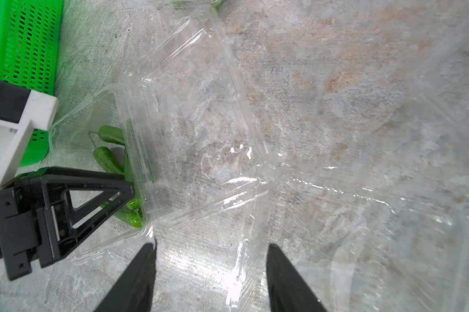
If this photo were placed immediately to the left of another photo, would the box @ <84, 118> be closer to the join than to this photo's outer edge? no
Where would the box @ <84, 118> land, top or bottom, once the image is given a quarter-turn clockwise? top
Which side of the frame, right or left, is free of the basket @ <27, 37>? right
